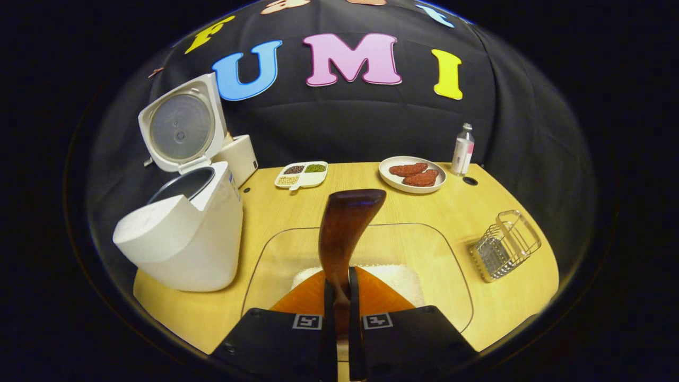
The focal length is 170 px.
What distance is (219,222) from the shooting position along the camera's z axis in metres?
0.22

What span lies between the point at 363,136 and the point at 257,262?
23.74 inches

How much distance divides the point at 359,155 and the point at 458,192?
1.399ft

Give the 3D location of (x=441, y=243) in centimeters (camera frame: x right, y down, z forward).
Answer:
(18.8, 10.2, 26.5)

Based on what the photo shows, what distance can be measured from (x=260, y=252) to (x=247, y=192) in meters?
0.29

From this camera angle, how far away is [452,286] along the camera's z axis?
185mm

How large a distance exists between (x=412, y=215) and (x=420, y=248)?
0.10 m

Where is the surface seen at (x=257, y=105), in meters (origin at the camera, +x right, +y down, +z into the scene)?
(-0.333, -0.407, 0.532)

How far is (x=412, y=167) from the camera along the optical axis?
49.4 cm

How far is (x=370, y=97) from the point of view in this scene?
1.756ft

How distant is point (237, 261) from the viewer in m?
0.24

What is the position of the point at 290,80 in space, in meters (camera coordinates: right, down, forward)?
(-0.188, -0.489, 0.484)

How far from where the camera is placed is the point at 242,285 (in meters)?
0.22

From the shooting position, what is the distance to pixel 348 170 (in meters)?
0.55

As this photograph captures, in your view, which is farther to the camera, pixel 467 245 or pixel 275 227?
pixel 275 227

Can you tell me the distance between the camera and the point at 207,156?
0.30 meters

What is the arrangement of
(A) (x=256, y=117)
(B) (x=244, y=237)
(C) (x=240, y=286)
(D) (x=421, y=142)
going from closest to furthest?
(C) (x=240, y=286)
(B) (x=244, y=237)
(A) (x=256, y=117)
(D) (x=421, y=142)

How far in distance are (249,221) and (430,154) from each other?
755mm

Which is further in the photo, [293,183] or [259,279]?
[293,183]

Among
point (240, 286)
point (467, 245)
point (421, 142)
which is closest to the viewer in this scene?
point (240, 286)

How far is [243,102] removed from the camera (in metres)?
0.51

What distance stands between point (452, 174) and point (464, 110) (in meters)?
0.41

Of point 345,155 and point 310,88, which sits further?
point 345,155
